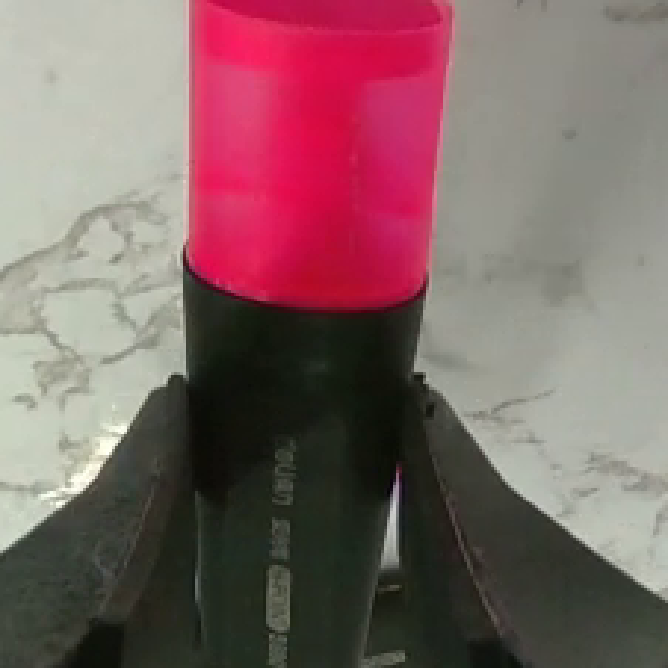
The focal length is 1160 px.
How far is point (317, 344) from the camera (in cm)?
12.4
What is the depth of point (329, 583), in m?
0.144
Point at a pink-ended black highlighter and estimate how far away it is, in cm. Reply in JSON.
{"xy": [320, 69], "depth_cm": 10.7}
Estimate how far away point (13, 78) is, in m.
0.186
